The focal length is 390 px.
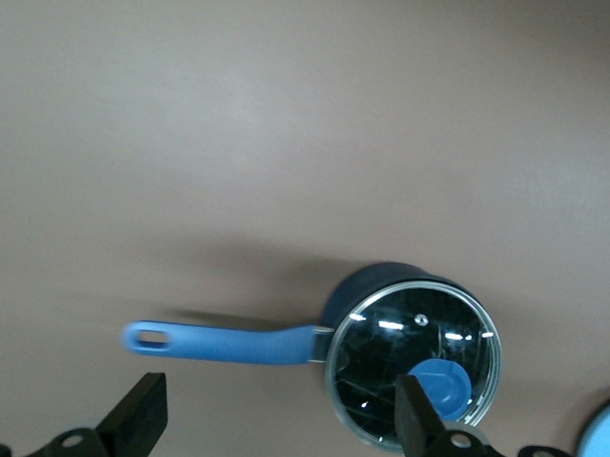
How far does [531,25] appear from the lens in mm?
417

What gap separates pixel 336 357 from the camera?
0.355m

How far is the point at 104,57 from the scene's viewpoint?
37.4 cm

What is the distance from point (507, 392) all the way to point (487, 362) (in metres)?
0.161

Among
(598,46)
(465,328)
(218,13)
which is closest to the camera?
(465,328)

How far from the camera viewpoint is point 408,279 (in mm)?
350

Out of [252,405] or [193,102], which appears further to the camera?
[252,405]

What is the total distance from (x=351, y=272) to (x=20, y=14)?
1.331 ft

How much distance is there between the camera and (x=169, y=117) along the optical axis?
38.9 centimetres

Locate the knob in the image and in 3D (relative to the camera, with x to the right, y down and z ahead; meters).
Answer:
(435,387), at (0.108, 0.131, 0.315)

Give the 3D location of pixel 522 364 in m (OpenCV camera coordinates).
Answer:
(0.271, 0.170, 0.477)

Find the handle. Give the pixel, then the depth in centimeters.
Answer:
[224, 342], 34.0 centimeters

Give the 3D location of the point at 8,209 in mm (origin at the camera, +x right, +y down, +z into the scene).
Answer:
(-293, -18, 383)

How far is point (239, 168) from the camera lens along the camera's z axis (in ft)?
1.326

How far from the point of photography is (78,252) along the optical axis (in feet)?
1.301

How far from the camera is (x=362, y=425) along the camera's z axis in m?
0.369

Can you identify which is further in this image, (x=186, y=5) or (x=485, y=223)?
(x=485, y=223)

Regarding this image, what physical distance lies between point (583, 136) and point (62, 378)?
2.096 ft

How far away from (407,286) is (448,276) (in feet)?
0.415
